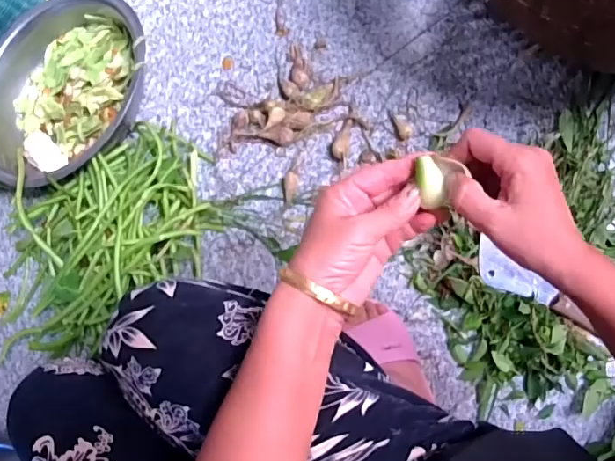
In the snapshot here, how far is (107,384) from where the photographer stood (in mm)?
384

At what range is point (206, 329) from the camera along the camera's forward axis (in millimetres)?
376

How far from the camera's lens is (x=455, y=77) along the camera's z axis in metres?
0.740

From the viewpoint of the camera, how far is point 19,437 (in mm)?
348

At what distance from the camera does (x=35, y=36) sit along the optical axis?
31.11 inches

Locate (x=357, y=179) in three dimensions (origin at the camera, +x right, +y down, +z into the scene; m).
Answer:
(0.034, -0.035, 0.371)

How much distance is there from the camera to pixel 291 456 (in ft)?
1.061

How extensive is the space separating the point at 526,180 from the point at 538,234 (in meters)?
0.034

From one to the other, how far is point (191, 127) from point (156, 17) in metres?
0.225

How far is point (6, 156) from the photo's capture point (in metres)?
0.800

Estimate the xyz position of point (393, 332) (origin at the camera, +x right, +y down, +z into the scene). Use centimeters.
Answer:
(10.8, 12.8, 66.0)

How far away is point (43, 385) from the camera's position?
366 millimetres

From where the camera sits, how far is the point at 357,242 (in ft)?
1.138

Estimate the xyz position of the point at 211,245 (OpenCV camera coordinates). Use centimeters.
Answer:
(-13.6, 2.0, 75.6)

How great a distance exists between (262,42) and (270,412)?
62.5 cm
